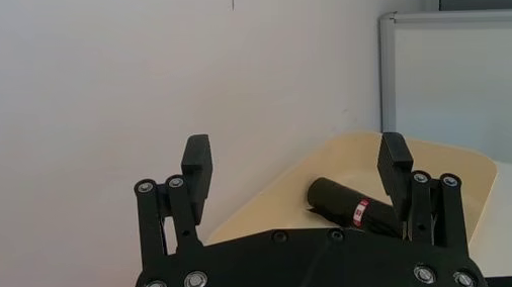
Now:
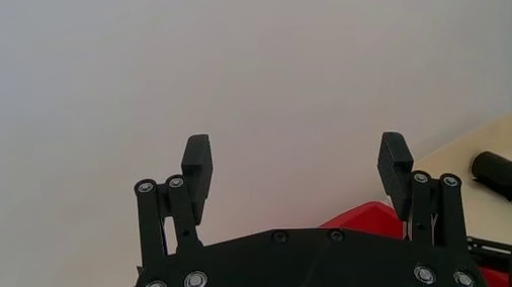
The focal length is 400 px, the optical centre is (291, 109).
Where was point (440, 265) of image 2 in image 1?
on the gripper
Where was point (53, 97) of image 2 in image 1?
out of view
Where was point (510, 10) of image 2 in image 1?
[332, 31]
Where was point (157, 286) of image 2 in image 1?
on the gripper
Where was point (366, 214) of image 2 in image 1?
hidden
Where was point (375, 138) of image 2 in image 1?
hidden
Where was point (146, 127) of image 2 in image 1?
out of view
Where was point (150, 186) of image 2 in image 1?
on the gripper
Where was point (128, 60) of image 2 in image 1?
out of view
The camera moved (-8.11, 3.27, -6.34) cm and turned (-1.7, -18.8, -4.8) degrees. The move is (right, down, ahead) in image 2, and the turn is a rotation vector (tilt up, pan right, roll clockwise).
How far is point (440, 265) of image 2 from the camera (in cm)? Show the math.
Match in image 1: it moves with the camera, so can't triangulate
Estimated depth ≈ 10.9 cm
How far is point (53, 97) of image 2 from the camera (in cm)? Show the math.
Match in image 1: out of view, so can't triangulate
Estimated depth ≈ 32.6 cm
